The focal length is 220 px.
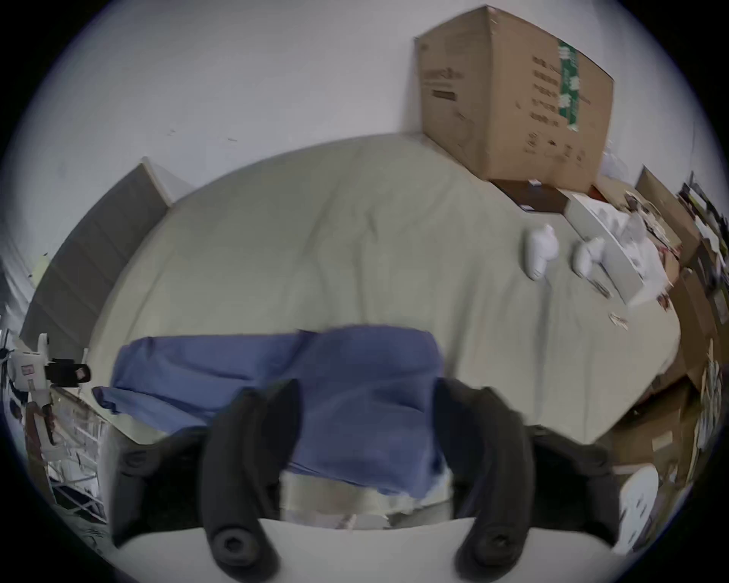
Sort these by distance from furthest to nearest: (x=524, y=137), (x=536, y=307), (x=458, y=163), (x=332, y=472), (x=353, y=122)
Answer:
1. (x=353, y=122)
2. (x=458, y=163)
3. (x=524, y=137)
4. (x=536, y=307)
5. (x=332, y=472)

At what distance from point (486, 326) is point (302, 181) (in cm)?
59.7

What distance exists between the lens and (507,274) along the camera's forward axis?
28.4 cm

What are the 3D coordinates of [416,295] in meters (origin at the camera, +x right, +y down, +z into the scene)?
(0.069, 0.004, 0.281)

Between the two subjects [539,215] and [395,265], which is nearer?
[395,265]

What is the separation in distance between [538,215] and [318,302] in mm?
502

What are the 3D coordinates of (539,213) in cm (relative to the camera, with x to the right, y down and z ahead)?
(40.1, -17.9, 36.7)

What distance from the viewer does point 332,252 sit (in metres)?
0.351

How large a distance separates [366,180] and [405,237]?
0.836ft

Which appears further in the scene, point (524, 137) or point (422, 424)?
point (524, 137)

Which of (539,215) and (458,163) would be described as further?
(458,163)

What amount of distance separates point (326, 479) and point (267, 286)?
11.17 inches

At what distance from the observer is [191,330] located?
0.296 m

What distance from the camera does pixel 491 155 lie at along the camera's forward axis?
0.422 meters

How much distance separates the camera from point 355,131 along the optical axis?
83.0cm

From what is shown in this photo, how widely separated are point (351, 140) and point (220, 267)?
31.08 inches

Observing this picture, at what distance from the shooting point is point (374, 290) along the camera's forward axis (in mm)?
293

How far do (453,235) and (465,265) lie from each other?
71mm

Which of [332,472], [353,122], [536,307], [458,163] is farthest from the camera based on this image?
[353,122]

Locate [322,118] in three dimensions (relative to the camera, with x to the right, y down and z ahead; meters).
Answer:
(-0.193, -0.790, 0.767)

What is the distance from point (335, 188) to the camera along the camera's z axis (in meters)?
0.500

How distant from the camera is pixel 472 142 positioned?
46.3 centimetres

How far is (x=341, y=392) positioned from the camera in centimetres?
20.5
